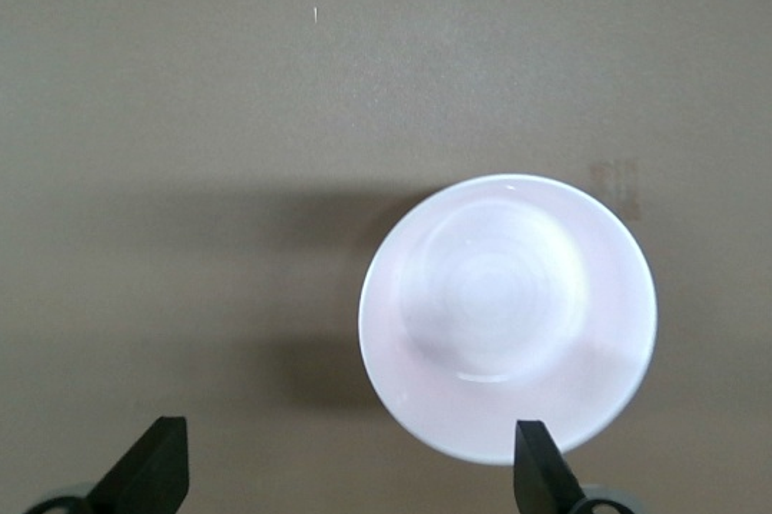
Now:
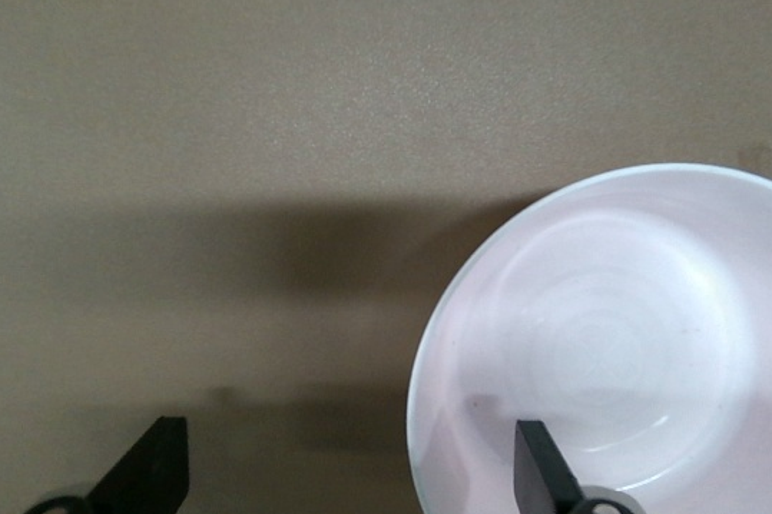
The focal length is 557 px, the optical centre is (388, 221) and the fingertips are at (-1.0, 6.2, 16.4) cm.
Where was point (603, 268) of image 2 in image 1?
[496, 235]
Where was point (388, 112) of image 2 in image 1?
[364, 125]
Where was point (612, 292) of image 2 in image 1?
[501, 251]
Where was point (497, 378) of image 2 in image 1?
[424, 303]
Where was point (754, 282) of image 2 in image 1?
[589, 254]
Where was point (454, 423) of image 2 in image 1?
[395, 331]
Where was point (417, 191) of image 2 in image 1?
[379, 177]
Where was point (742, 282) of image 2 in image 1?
[584, 252]
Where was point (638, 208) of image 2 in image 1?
[519, 198]
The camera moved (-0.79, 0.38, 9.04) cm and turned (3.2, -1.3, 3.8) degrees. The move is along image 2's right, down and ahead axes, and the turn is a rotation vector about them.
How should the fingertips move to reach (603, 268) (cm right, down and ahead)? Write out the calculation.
Same point in image 1: (496, 235)
Lens distortion: small
Corrected for the turn = (496, 235) rotated by (-3.2, 1.3, -3.8) degrees = (511, 259)
Disparity in x = 511 - 603 = -92 px
Pixels from centre = 511 - 388 = 123 px
Depth = (focal length * move right - pixels from centre * move ahead) / disparity = (557 * (-0.79) - 123 * 9.04) / (-92) = (-440.03 - 1111.92) / (-92) = -1551.95 / (-92) = 16.9 cm
Right of the camera = (x - centre x) * depth / focal length = (603 - 388) * 16.9 / 557 = 6.5 cm
Down from the camera = (y - centre y) * depth / focal length = (268 - 221) * 16.9 / 557 = 1.4 cm
From the fingertips = (right, down, depth) - fingertips = (6.5, 1.4, 16.9) - (-1.0, 6.2, 16.4) = (7.5, -4.8, 0.5) cm
Between the fingers? no
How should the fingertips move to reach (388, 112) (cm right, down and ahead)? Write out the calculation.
Same point in image 1: (364, 125)
Lens distortion: small
Corrected for the turn = (364, 125) rotated by (-3.2, 1.3, -3.8) degrees = (372, 158)
Disparity in y = 158 - 112 = 46 px
Pixels from centre = 158 - 221 = -63 px
Depth = (focal length * move down - pixels from centre * move ahead) / disparity = (557 * 0.38 - (-63) * 9.04) / 46 = (211.66 - (-569.52)) / 46 = 781.18 / 46 = 17.0 cm
Right of the camera = (x - centre x) * depth / focal length = (388 - 388) * 17.0 / 557 = 0.0 cm
Down from the camera = (y - centre y) * depth / focal length = (112 - 221) * 17.0 / 557 = -3.3 cm
From the fingertips = (right, down, depth) - fingertips = (0.0, -3.3, 17.0) - (-1.0, 6.2, 16.4) = (1.0, -9.5, 0.6) cm
Between the fingers? no
